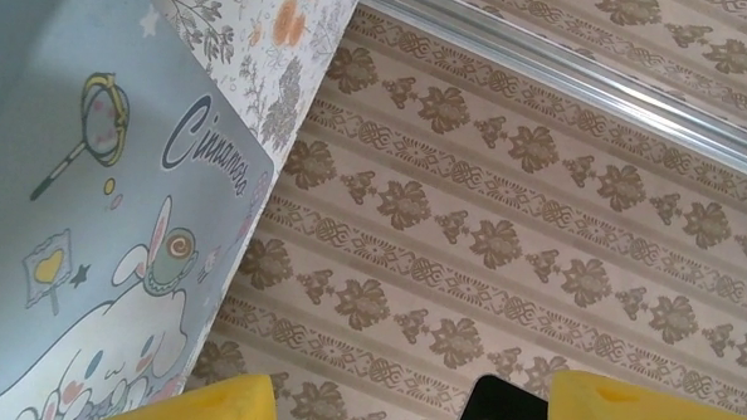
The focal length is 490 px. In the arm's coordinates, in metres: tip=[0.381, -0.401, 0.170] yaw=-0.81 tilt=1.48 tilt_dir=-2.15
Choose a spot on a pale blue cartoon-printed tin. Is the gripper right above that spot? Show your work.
Pale blue cartoon-printed tin: at (135, 179)
Spot straight below the gripper: (35, 258)
Offset right in the picture ~ 0.013 m
Offset up in the picture ~ -0.026 m (measured parallel to the ground, though from here the point appears above the landing spot)
Picture right, in the arm's axes = (cos(yaw), sin(yaw)) = (cos(-0.81), sin(-0.81)) = (0.689, -0.724)
Picture up, in the arm's axes = (-sin(yaw), cos(yaw)) = (0.724, 0.689)
Move = offset right * picture right + offset up * picture up = 0.013 * (0.689, -0.724) + (-0.026) * (0.724, 0.689) = (-0.010, -0.027) m
Goal = tip + move = (0.381, -0.401) + (-0.010, -0.027) = (0.371, -0.428) m
Length of the move = sqrt((-0.010)**2 + (-0.027)**2) = 0.029 m
Lined up (within 0.02 m)? 0.029 >= 0.02, so no
